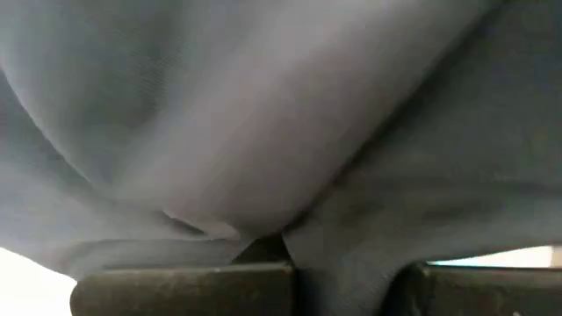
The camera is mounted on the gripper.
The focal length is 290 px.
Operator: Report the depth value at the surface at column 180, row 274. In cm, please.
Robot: 3.5cm.
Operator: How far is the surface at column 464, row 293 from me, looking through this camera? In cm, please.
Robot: 3.5cm.
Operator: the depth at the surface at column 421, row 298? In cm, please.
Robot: 3.6cm.
